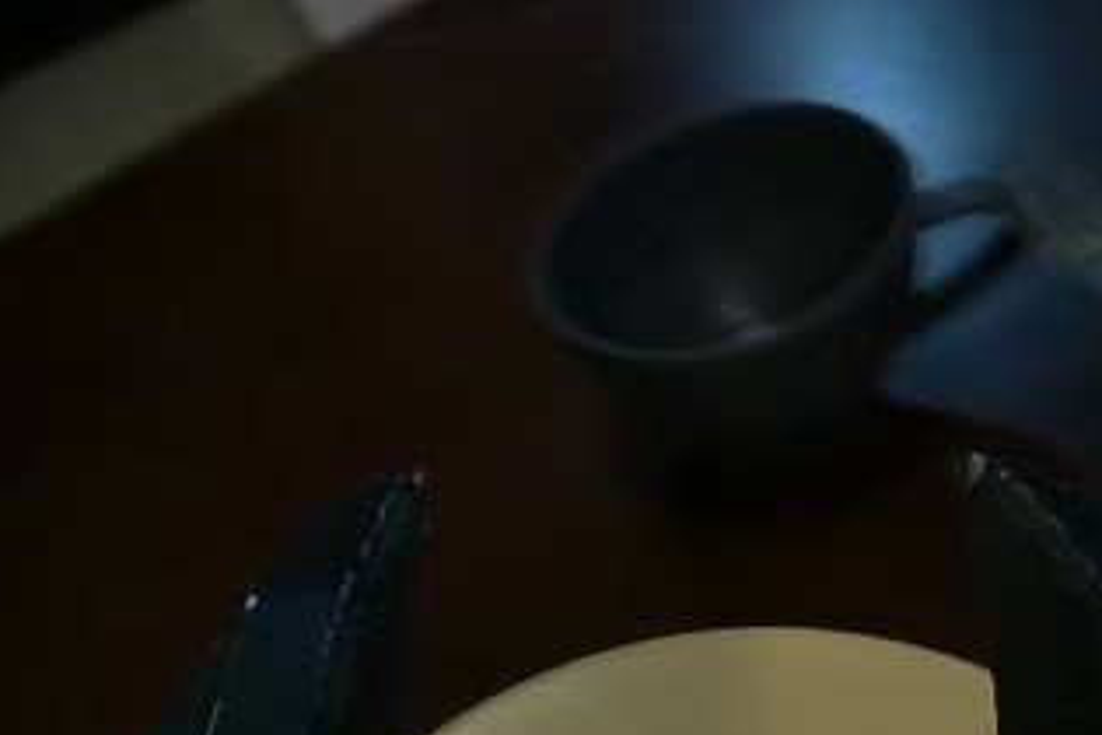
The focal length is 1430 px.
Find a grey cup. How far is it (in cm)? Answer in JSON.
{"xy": [736, 250], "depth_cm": 37.1}
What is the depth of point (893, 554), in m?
0.331
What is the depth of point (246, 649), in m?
0.082
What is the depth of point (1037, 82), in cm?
43.1
